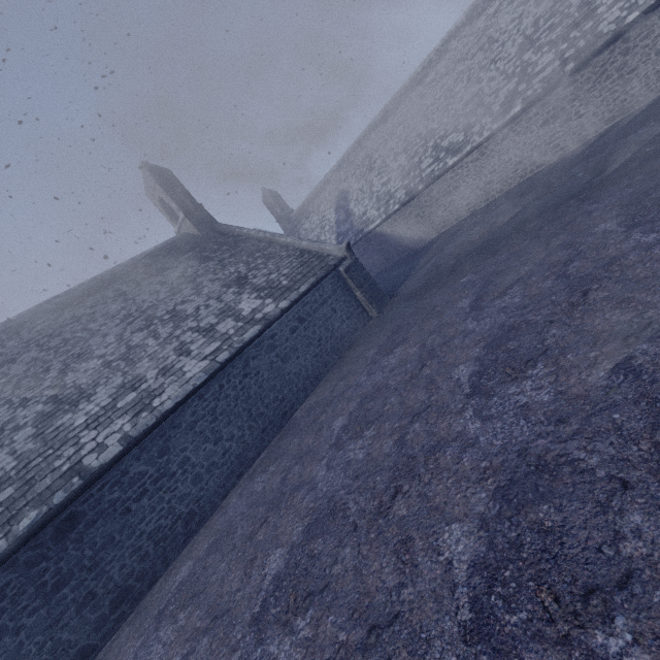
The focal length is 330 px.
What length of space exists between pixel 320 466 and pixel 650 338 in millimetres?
5843

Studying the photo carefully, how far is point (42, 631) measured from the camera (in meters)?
6.56

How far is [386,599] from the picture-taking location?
366 cm

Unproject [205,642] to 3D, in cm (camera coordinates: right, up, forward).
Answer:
(-189, -476, 502)

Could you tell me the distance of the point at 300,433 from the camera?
9297 mm

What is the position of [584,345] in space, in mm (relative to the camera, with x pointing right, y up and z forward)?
(3668, -231, 4762)

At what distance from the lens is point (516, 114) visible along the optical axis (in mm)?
15352

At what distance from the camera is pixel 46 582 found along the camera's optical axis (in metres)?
6.79

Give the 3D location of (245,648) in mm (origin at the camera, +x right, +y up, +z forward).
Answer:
(-1127, -4267, 4426)

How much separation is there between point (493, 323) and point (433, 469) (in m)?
3.73

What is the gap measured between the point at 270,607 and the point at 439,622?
274 cm

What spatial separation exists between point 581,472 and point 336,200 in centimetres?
2733

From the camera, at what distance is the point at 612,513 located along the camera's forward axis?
115 inches

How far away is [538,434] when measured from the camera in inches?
160

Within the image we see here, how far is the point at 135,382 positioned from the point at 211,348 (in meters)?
2.32

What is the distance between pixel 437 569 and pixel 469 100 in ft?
71.1

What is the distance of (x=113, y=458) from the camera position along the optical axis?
309 inches

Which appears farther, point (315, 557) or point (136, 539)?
point (136, 539)

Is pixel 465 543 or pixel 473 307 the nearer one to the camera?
pixel 465 543

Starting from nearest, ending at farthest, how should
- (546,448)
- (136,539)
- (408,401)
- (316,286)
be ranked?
1. (546,448)
2. (408,401)
3. (136,539)
4. (316,286)

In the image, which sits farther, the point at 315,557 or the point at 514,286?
the point at 514,286

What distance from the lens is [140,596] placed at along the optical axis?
7539 mm

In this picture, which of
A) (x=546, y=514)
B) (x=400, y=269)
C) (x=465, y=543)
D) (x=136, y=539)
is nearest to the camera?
(x=546, y=514)
